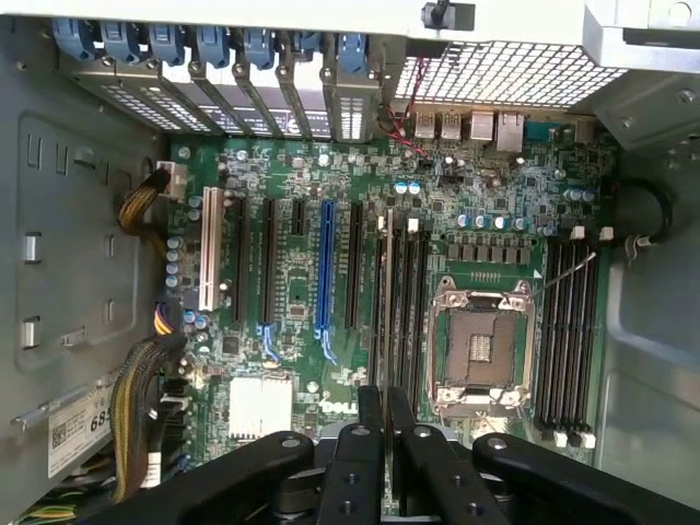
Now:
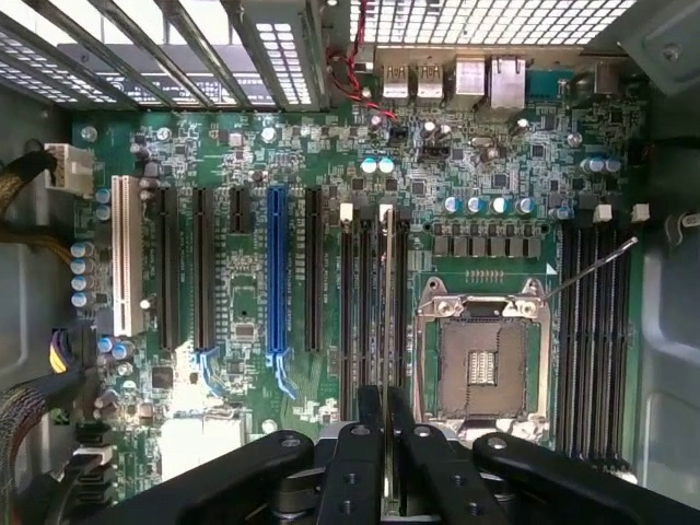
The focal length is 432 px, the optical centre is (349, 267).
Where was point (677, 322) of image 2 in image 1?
[630, 318]
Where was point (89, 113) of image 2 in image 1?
[185, 136]
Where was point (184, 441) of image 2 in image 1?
[245, 396]
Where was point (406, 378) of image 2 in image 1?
[421, 354]
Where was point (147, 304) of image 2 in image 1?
[225, 287]
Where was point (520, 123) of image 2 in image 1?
[518, 160]
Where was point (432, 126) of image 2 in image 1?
[451, 160]
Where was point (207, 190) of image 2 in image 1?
[275, 201]
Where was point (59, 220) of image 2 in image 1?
[158, 219]
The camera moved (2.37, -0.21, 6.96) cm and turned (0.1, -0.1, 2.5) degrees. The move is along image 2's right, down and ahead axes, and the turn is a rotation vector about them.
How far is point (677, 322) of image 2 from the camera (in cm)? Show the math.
In image 1: (630, 318)
Lens distortion: small
Without the rotation = (630, 318) rotated by (-0.1, 0.1, -2.5) degrees = (633, 306)
Disparity in x = 633 - 677 = -44 px
Pixels from centre = 633 - 349 = 284 px
Depth = (focal length * move right - pixels from centre * move ahead) / disparity = (432 * 2.37 - 284 * 6.96) / (-44) = (1023.84 - 1976.64) / (-44) = -952.8 / (-44) = 21.7 cm
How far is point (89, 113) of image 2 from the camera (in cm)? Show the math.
In image 1: (185, 136)
Lens distortion: small
Without the rotation = (185, 136) rotated by (-0.1, 0.1, -2.5) degrees = (180, 144)
Disparity in x = 180 - 89 = 91 px
Pixels from centre = 180 - 349 = -169 px
Depth = (focal length * move right - pixels from centre * move ahead) / disparity = (432 * 2.37 - (-169) * 6.96) / 91 = (1023.84 - (-1176.24)) / 91 = 2200.08 / 91 = 24.2 cm
